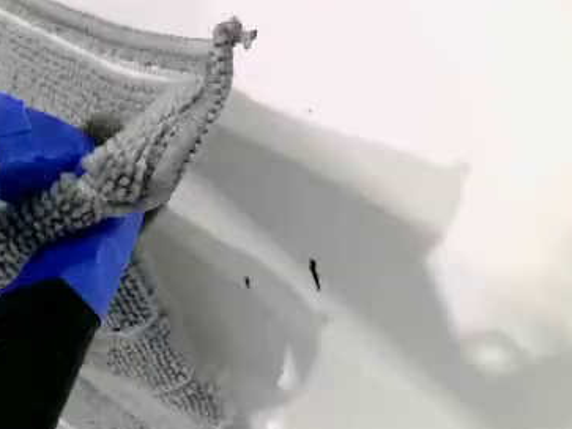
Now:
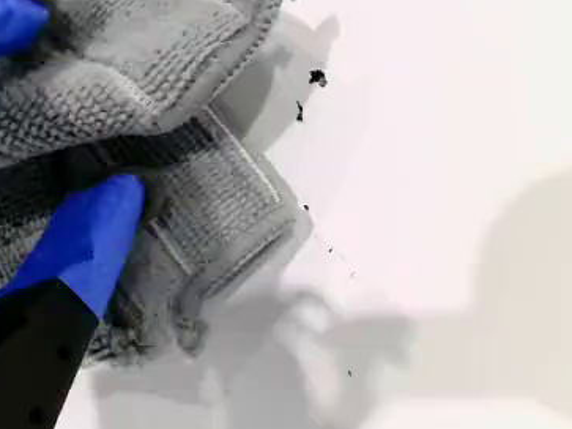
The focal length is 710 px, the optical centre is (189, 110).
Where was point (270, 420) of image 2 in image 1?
out of view
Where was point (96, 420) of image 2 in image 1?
out of view
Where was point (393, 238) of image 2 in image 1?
out of view
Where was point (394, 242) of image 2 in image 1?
out of view
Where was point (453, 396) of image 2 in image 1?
out of view
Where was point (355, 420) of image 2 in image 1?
out of view
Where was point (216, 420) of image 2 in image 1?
out of view
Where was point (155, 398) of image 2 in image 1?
out of view
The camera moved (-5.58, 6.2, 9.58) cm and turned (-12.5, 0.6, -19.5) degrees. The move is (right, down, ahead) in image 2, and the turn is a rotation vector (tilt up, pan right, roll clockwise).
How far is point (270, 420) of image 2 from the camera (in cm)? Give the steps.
Match in image 1: out of view, so can't triangulate
Depth ~ 16.7 cm
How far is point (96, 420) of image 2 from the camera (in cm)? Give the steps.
Match in image 1: out of view, so can't triangulate
Depth ~ 19.2 cm
